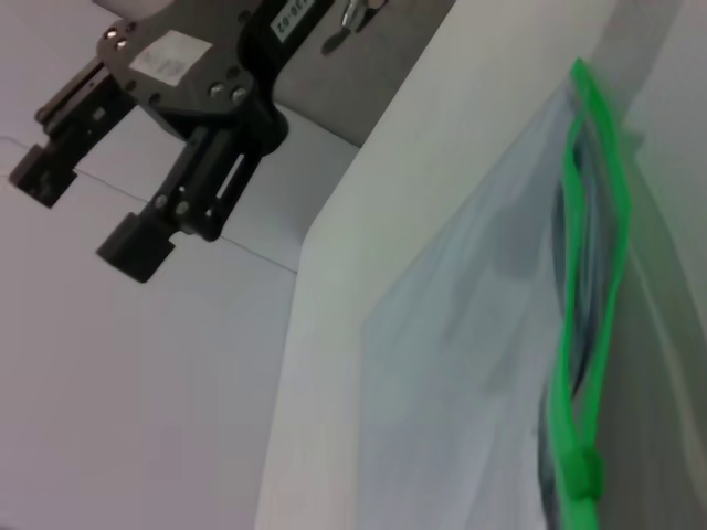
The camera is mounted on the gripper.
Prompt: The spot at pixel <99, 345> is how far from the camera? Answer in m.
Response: Roughly 0.680 m.

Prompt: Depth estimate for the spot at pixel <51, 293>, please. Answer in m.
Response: The camera is 0.686 m from the spot at pixel <51, 293>.

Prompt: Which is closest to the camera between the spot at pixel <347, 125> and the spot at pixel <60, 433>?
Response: The spot at pixel <60, 433>, by the look of it.

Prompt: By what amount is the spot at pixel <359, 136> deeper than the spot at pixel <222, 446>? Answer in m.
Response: 0.449 m behind.

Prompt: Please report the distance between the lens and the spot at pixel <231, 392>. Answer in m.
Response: 0.726 m from the camera.

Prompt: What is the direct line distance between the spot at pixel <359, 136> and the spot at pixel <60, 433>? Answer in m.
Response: Just about 0.698 m.

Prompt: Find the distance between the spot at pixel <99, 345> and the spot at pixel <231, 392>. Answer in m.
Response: The distance is about 0.143 m.

